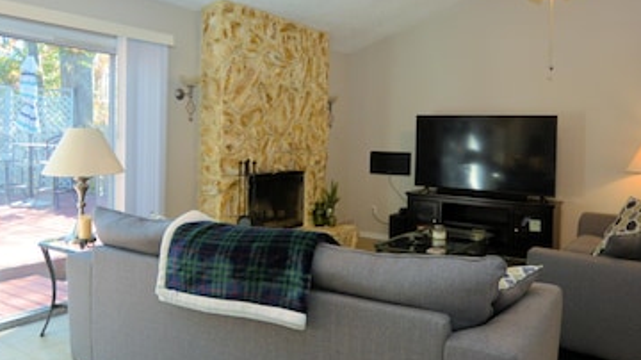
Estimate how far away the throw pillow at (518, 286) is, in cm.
199.3
